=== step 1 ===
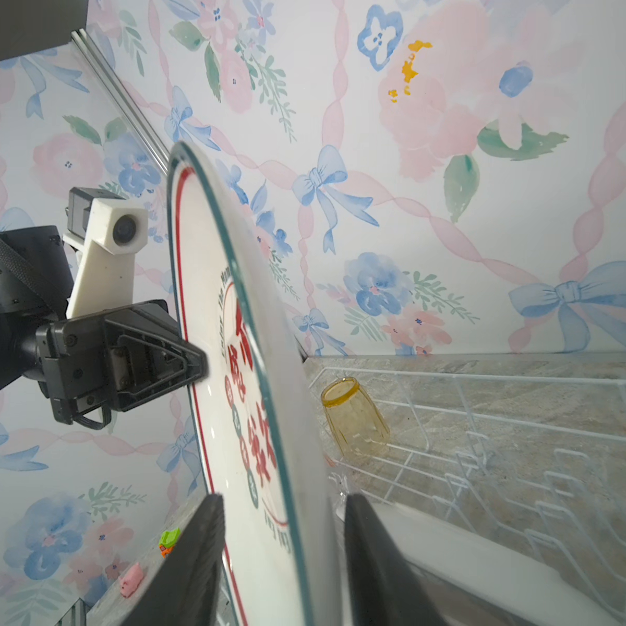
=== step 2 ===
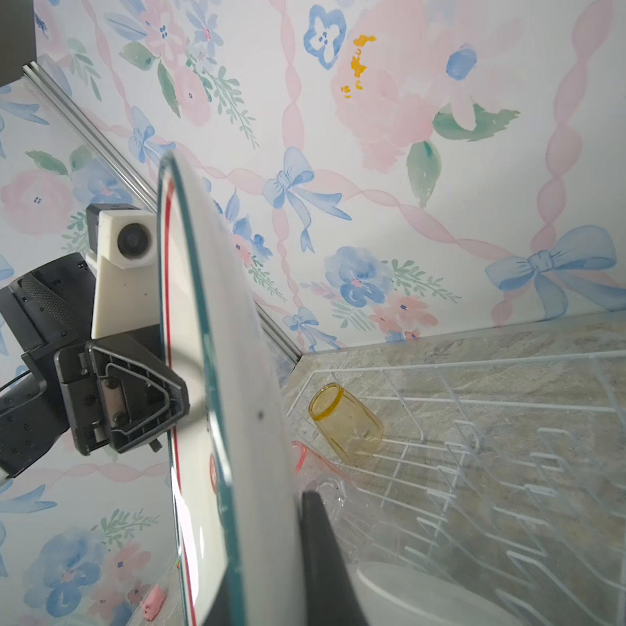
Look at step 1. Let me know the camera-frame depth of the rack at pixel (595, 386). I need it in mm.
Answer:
Approximately 411 mm
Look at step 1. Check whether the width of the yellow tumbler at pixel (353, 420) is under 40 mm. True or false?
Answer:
False
